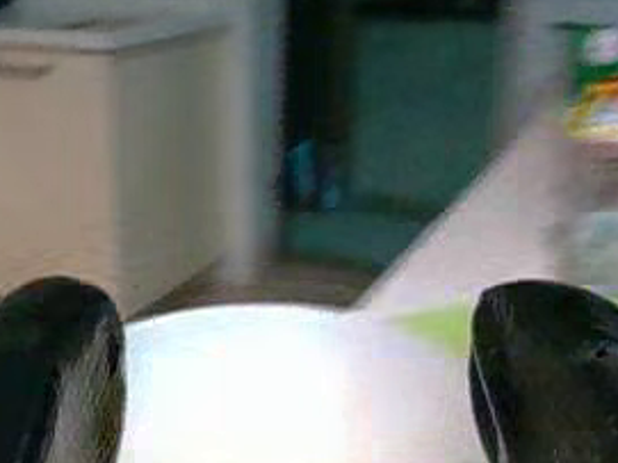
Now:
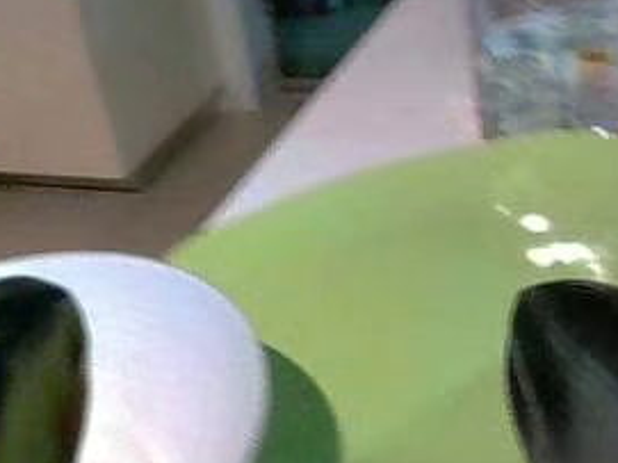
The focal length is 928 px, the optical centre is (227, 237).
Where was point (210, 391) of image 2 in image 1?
[419, 412]
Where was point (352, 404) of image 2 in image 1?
hidden
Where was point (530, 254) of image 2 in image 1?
out of view
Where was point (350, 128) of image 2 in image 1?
[444, 279]
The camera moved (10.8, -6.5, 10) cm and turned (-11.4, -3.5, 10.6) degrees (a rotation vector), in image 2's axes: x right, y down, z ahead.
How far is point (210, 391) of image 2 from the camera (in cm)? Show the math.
Match in image 1: (419, 412)
Lens distortion: small
Without the rotation = (419, 412) rotated by (11.4, 3.5, -10.6) degrees = (488, 184)
Shift in x = 488 − 210 = 278 px
Pixels from centre = 488 − 227 = 261 px
Depth = (focal length × move right − pixels from centre × move ahead) / shift = (928 × 10.8 − 261 × 10) / 278 = (10022.4 − 2610) / 278 = 7412.4 / 278 = 26.7 cm
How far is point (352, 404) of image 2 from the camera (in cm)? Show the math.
Match in image 1: hidden, so can't triangulate
Depth ≈ 30.5 cm
